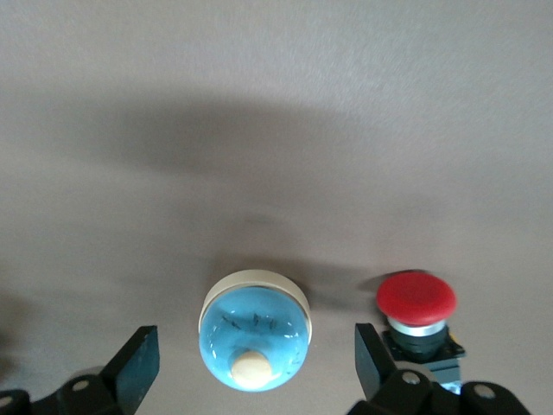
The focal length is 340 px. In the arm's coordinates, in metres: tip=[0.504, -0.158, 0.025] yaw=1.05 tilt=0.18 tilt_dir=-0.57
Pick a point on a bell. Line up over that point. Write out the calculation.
Bell: pixel (256, 341)
Where the gripper would land: (256, 330)
Error right in the picture ≈ 0.000 m
Error up in the picture ≈ -0.001 m
Picture right, in the arm's axes = (cos(yaw), sin(yaw)) = (cos(1.05), sin(1.05)) = (0.498, 0.867)
Picture up, in the arm's axes = (-sin(yaw), cos(yaw)) = (-0.867, 0.498)
Move = error right × picture right + error up × picture up = 0.000 × (0.498, 0.867) + (-0.001) × (-0.867, 0.498) = (0.001, 0.000) m
New position = tip + move = (0.504, -0.158) + (0.001, 0.000) = (0.505, -0.158) m
Length of the move = √(0.001² + 0.000²) = 0.001 m
Already lined up (within 0.02 m)? 0.001 < 0.02, so yes
